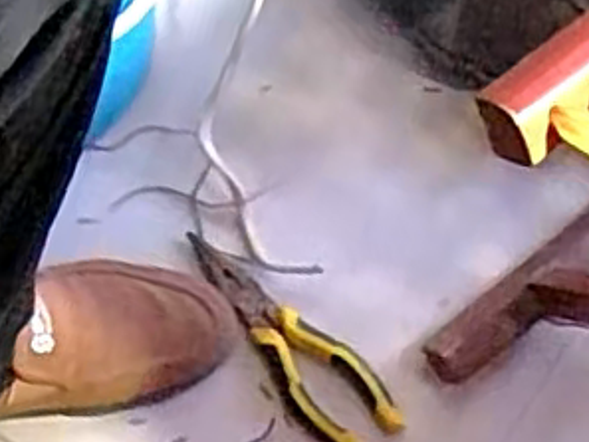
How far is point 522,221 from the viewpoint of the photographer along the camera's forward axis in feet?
2.46

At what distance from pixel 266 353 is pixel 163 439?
8.4cm

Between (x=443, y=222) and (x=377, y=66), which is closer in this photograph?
(x=443, y=222)

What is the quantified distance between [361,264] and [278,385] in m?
0.10

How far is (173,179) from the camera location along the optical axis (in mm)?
794

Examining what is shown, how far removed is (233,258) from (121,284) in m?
0.08

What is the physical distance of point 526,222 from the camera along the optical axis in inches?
29.45

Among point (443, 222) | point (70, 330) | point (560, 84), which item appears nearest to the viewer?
point (560, 84)

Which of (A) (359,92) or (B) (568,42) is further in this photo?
(A) (359,92)

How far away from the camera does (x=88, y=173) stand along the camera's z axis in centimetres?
80.9

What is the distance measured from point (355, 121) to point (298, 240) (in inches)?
4.23

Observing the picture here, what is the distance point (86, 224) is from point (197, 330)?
14.0cm

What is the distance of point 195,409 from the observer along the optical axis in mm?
715

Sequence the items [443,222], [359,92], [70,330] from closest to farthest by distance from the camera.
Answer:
[70,330] < [443,222] < [359,92]

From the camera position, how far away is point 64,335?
685 millimetres

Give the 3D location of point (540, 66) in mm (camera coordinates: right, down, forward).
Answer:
(105, -66, 478)

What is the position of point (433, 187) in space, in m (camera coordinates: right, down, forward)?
(0.096, -0.023, 0.777)

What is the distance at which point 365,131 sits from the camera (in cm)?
80.9

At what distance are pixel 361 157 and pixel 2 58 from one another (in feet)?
1.45

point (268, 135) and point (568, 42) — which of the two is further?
point (268, 135)

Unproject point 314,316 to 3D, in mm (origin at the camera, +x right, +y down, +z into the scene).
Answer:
(13, 63, 743)

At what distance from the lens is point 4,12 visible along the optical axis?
0.37 meters

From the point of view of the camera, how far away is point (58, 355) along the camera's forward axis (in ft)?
2.23
